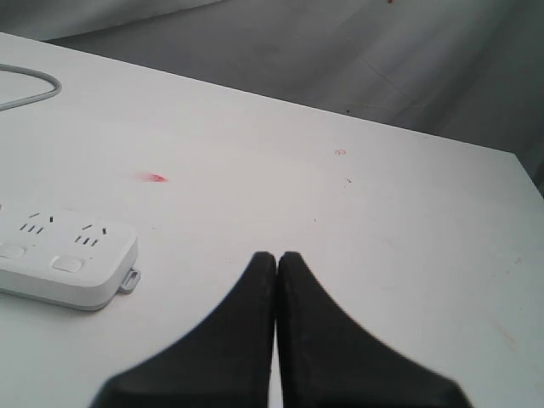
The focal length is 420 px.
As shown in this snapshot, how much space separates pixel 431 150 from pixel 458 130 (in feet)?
1.267

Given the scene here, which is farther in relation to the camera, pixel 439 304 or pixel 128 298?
pixel 439 304

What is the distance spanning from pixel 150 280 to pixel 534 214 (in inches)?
18.40

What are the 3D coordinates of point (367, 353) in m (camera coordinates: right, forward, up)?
(0.015, 0.067, -0.026)

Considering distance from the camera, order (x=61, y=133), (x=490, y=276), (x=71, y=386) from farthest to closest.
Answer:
1. (x=61, y=133)
2. (x=490, y=276)
3. (x=71, y=386)

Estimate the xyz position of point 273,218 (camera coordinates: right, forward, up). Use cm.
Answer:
(0.2, 42.0, -3.2)

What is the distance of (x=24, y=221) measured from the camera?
1.016 ft

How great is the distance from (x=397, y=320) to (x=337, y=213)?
0.447ft

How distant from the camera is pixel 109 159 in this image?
0.455 m

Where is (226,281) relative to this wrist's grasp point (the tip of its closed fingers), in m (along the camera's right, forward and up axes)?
(-0.038, 0.220, -0.043)

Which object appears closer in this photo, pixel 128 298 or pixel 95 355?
pixel 95 355

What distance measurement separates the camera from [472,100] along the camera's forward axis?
3.006 feet

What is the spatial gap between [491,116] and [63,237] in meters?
0.908

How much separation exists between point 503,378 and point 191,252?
261 mm

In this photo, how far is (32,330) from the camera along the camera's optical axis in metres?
0.276

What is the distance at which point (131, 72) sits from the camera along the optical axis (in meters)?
0.659

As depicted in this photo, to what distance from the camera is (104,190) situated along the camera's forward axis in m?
0.408

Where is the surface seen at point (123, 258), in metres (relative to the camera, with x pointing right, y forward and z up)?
(-0.106, 0.302, -0.052)

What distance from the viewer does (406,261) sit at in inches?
15.95

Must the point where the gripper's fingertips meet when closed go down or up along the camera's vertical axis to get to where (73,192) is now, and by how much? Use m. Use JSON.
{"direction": "up", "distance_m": 0.028}

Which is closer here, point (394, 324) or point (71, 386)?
point (71, 386)

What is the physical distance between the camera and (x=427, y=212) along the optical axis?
1.591 feet

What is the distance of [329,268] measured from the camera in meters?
0.377

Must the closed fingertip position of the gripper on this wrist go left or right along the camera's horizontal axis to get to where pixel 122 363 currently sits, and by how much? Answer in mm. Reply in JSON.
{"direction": "left", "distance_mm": 96}

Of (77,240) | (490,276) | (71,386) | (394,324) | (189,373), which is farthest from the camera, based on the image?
(490,276)

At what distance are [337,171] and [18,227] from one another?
0.348 m

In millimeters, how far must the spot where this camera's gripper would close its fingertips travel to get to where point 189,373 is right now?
64
